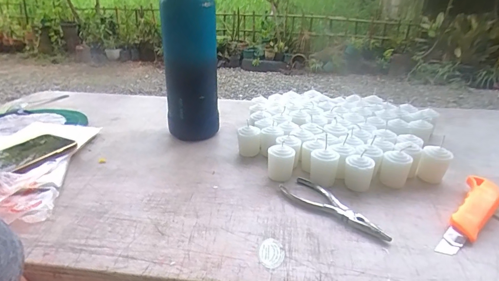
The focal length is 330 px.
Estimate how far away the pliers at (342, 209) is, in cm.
40.9
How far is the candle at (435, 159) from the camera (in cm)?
48.7
